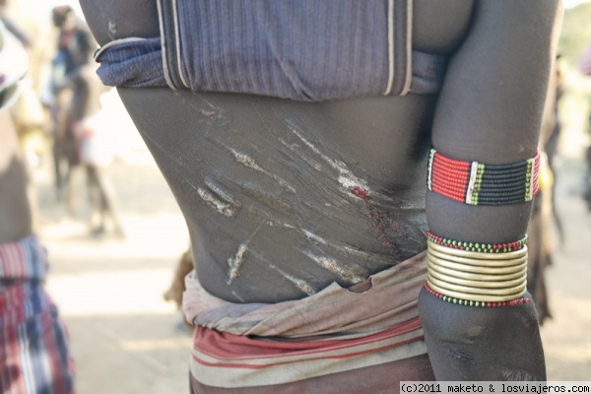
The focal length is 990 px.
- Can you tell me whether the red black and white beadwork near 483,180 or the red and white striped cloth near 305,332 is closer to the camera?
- the red black and white beadwork
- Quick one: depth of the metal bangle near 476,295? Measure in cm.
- roughly 79 cm
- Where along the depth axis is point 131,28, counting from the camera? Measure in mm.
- roughly 848 mm
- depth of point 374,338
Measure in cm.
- roughly 88 cm
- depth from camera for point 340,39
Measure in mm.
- roughly 783 mm
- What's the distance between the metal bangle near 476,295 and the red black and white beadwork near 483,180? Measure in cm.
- roughly 9 cm
